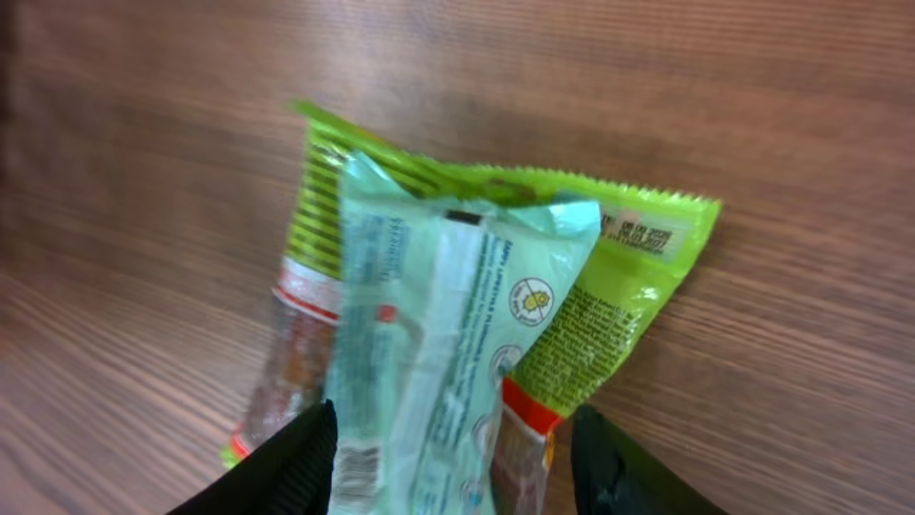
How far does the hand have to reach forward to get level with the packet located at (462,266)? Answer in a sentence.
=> Along where the gripper points, the separation between its tips and the packet located at (462,266) is 0.045 metres.
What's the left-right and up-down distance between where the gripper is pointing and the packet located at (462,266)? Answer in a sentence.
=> Aiming the tool tip at the packet located at (462,266) without moving forward requires 0.002 metres right and 0.015 metres up.
